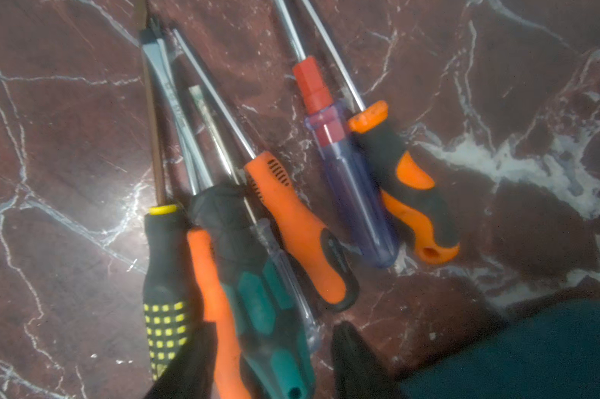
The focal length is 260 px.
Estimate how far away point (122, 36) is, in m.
0.126
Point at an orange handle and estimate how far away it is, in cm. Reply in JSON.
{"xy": [313, 246], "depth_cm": 11.9}
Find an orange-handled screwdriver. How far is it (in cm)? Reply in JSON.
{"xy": [414, 202], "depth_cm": 11.7}
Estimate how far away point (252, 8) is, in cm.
12.5
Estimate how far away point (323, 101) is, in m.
0.116
